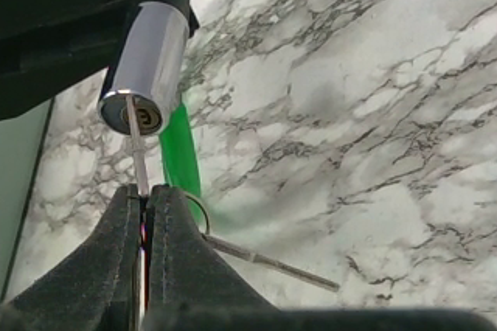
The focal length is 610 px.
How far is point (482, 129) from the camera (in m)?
0.233
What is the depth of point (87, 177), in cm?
49.8
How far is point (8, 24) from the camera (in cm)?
19.9
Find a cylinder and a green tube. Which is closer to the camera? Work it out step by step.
Cylinder: at (146, 69), depth ~ 18.0 cm
Green tube: at (180, 165), depth ~ 22.5 cm
Depths: 18.0 < 22.5
Answer: cylinder
